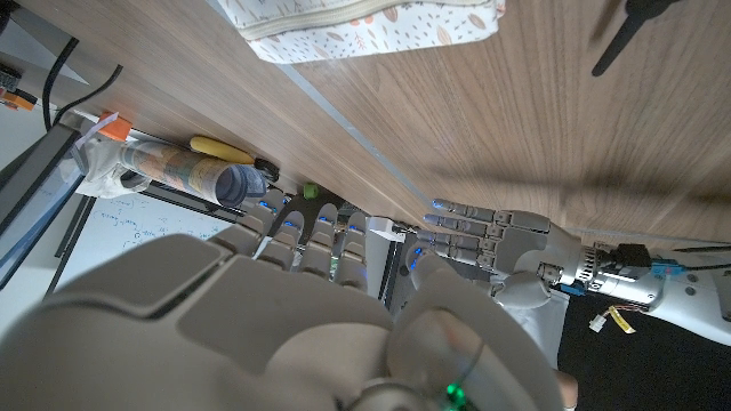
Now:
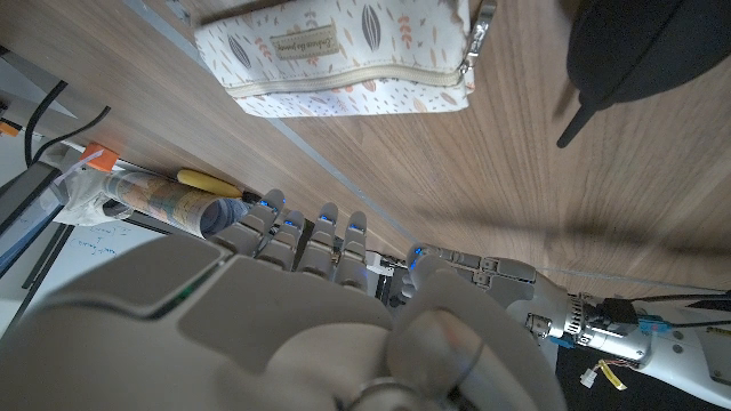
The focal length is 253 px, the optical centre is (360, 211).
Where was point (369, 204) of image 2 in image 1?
[383, 163]
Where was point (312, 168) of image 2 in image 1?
[325, 124]
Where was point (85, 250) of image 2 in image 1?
[107, 222]
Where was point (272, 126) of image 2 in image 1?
[285, 75]
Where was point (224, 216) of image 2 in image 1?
[237, 183]
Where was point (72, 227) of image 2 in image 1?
[94, 199]
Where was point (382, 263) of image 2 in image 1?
[393, 228]
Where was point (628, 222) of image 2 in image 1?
[658, 168]
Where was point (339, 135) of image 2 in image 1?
[355, 82]
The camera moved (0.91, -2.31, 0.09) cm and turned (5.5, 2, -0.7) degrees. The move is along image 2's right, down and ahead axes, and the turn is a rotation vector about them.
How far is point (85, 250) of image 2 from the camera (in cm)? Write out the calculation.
Same point in image 1: (107, 222)
Lens distortion: small
Without the rotation = (107, 222) rotated by (-5.5, -2, 0.7) degrees = (86, 244)
Disparity in y = 244 - 250 = -6 px, too small to triangulate
Estimated depth ≈ 134.7 cm
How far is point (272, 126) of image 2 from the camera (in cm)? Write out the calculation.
Same point in image 1: (285, 75)
Lens distortion: small, but non-square pixels can throw off triangulation
Estimated depth ≈ 29.6 cm
